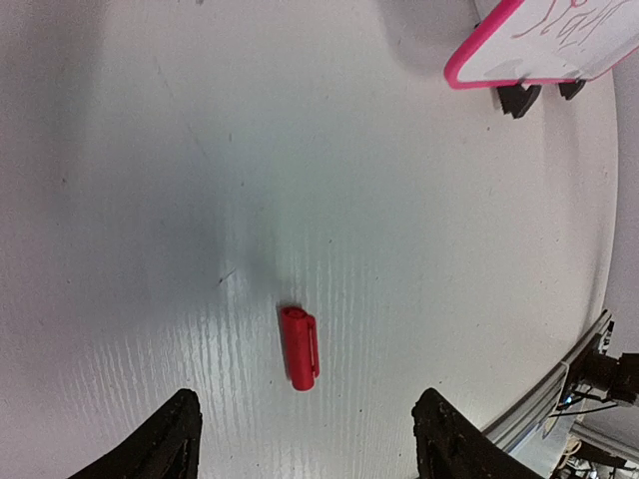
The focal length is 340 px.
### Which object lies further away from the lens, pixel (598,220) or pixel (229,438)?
pixel (598,220)

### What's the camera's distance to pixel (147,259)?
11.9 centimetres

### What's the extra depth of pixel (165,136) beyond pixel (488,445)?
5.7 centimetres

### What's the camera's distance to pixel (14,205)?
9.0 centimetres

